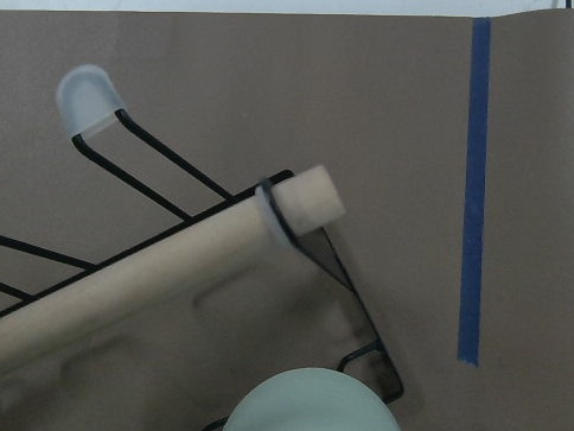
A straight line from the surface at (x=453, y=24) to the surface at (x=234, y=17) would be 139 mm long.
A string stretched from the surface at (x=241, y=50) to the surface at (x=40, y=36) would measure 148 mm.
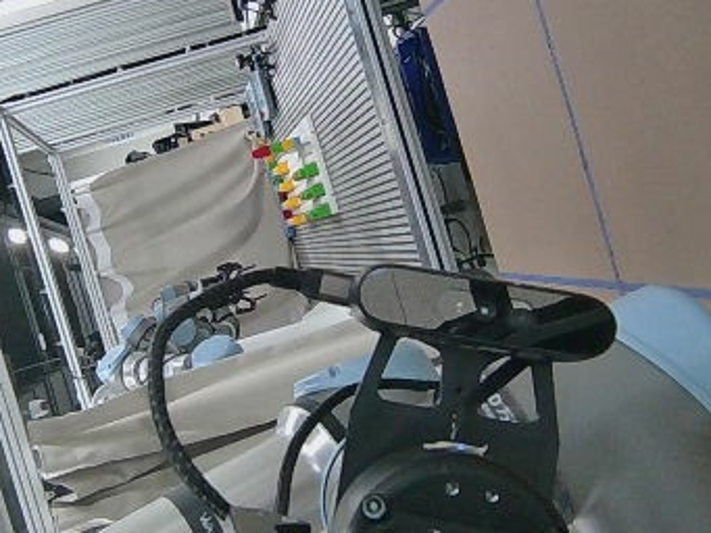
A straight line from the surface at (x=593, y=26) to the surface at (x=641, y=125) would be 111 mm long.
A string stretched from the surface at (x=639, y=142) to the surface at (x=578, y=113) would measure 118 mm.
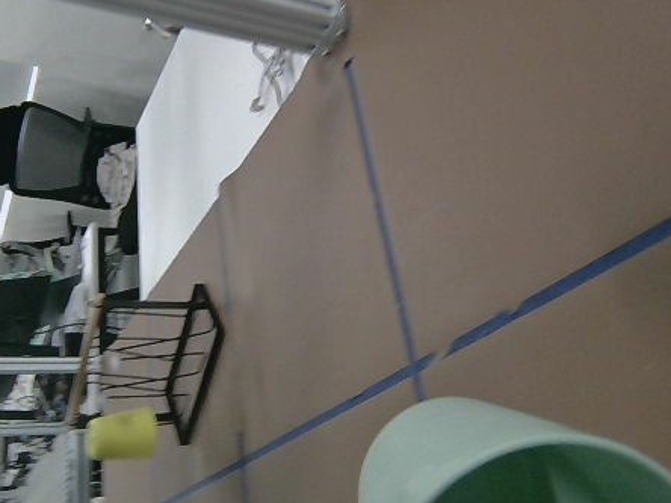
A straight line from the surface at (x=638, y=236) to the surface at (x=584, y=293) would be 55 mm long.
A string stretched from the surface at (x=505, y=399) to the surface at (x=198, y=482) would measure 687 mm.
